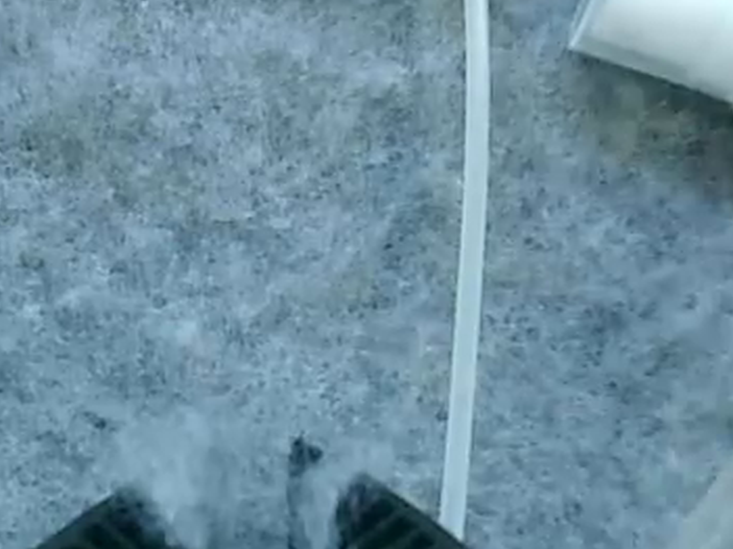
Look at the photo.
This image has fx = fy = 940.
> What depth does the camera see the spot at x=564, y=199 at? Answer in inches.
Maybe 5.6 in.
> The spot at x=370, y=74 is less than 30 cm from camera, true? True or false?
True
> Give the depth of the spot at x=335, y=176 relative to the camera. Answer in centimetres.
Looks like 14.1 cm.
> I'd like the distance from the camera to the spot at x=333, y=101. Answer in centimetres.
Approximately 14.2 cm.
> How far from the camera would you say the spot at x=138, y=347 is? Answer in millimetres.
Approximately 137 mm.
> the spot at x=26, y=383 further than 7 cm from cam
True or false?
True
